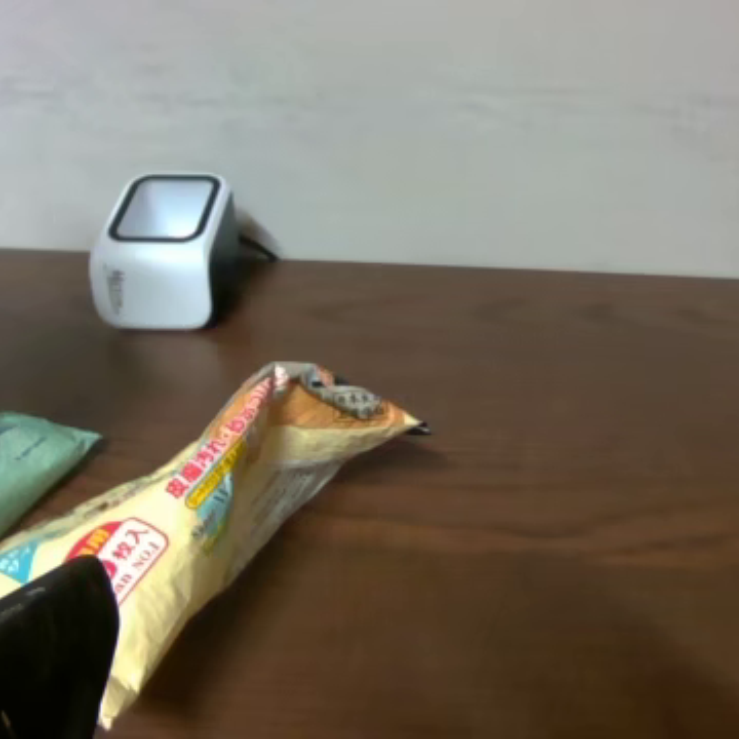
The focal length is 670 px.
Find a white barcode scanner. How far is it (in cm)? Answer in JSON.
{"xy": [167, 245], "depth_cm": 47.5}
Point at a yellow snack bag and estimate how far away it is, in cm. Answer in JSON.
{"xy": [175, 530], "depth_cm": 23.5}
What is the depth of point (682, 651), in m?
0.28
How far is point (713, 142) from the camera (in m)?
0.54
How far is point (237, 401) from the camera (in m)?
0.28
